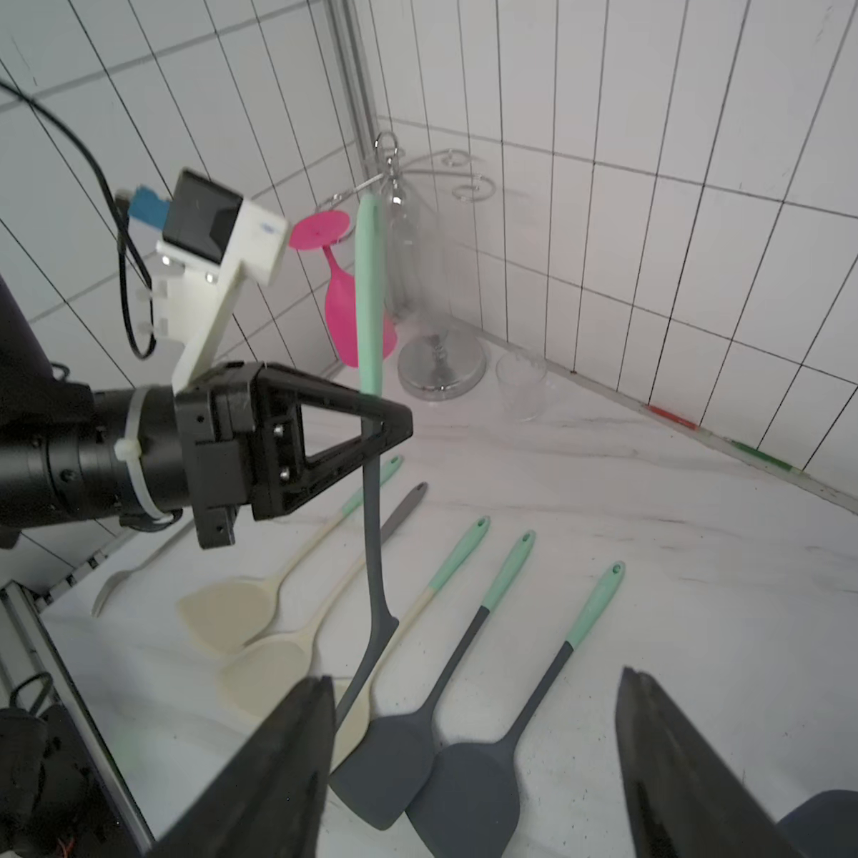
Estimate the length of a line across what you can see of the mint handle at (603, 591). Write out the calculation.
Actual size: about 10.9 cm
Edges: (570, 645), (622, 562)
Size in pixels = sqrt((622 - 570)^2 + (645 - 562)^2) = 98 px
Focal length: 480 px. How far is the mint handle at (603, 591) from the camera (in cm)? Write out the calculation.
Distance from the camera = focal length * actual size / size in pixels = 480 * 10.9 / 98 = 53.4 cm
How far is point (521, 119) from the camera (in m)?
0.596
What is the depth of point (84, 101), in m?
0.502
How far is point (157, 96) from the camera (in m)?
0.550
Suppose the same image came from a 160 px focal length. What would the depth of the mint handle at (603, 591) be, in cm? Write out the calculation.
Distance from the camera = focal length * actual size / size in pixels = 160 * 10.9 / 98 = 17.8 cm
